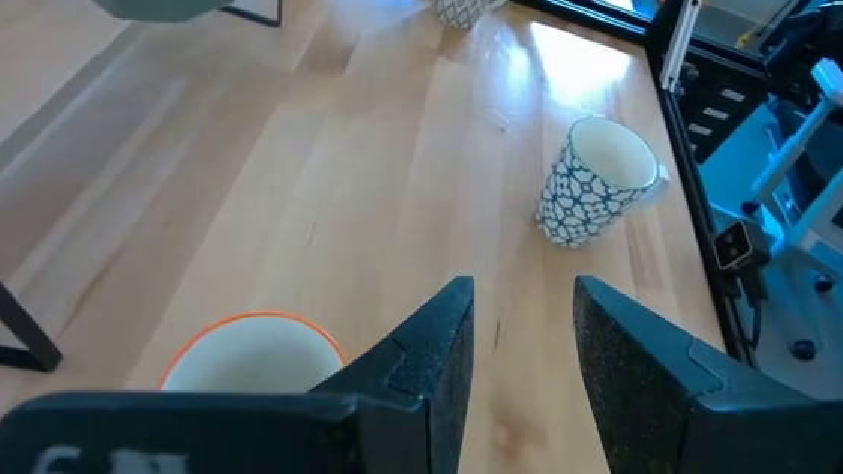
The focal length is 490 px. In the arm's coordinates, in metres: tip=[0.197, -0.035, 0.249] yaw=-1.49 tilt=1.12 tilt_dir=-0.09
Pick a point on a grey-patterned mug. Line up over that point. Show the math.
Grey-patterned mug: pixel (630, 180)
Going straight down, the gripper lands: below the image
Offset right in the image ≈ 0.188 m
Offset up in the image ≈ 0.253 m
Image right, in the arm's axes = (cos(yaw), sin(yaw)) = (cos(-1.49), sin(-1.49)) = (0.081, -0.997)
Image up, in the arm's axes = (-sin(yaw), cos(yaw)) = (0.997, 0.081)
Move = offset right · image right + offset up · image up = 0.188 · (0.081, -0.997) + 0.253 · (0.997, 0.081) = (0.267, -0.167) m
New position = tip + move = (0.197, -0.035) + (0.267, -0.167) = (0.464, -0.202) m
Length of the move = √(0.267² + (-0.167)²) = 0.315 m
Lined up before the move (within 0.02 m)? 0.315 ≥ 0.02, so no
